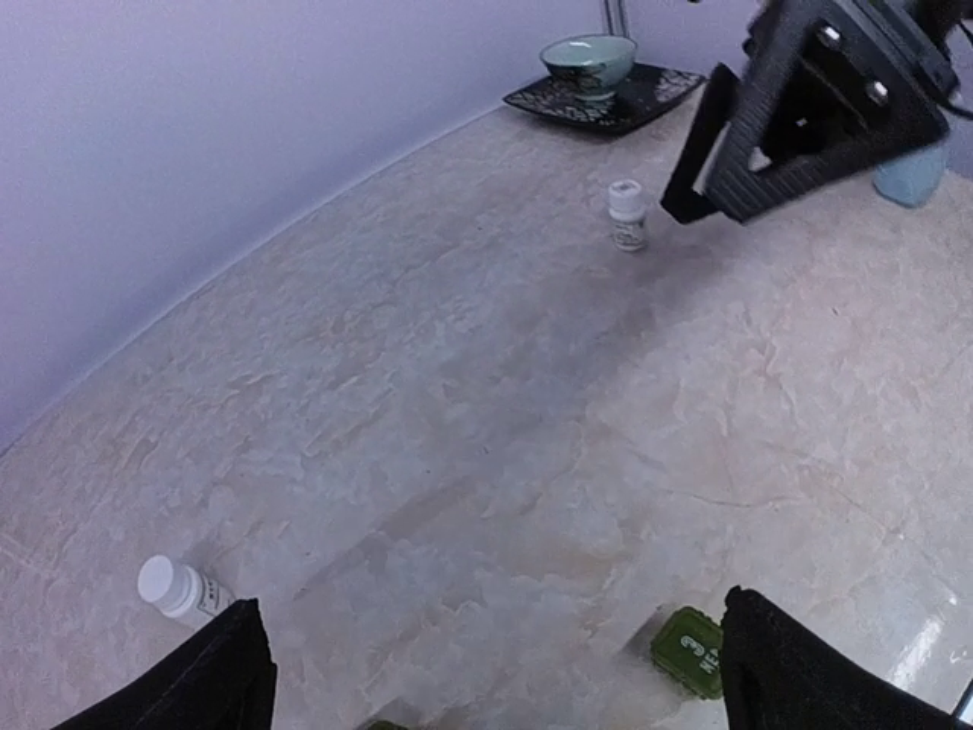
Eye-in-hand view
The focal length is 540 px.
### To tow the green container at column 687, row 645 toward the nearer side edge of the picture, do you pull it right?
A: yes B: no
A

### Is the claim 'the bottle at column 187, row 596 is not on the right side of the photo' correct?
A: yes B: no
A

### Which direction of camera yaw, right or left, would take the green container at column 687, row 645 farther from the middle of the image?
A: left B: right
A

